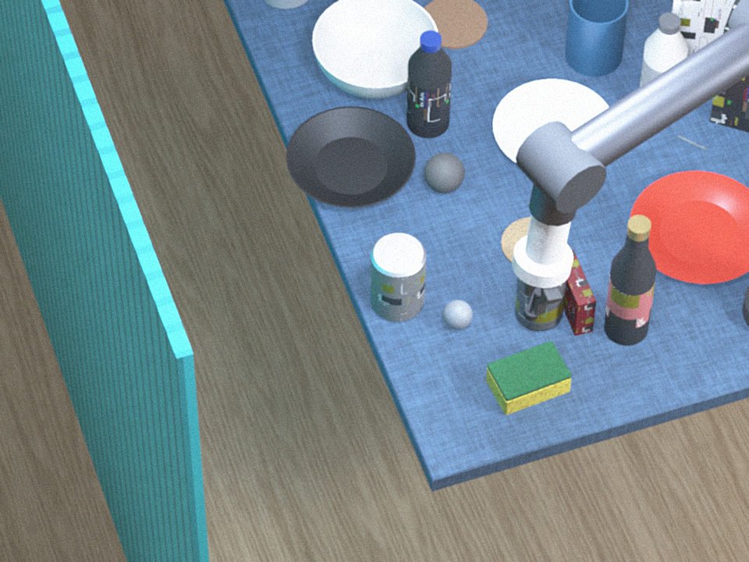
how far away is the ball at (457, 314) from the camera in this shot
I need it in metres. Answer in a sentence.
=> Its depth is about 3.94 meters.
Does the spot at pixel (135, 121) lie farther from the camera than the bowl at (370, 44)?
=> yes
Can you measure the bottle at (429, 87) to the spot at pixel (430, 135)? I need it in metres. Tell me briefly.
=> Roughly 0.11 meters.
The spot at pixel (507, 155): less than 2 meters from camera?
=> no
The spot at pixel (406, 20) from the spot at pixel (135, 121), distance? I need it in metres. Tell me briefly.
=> ~1.02 meters
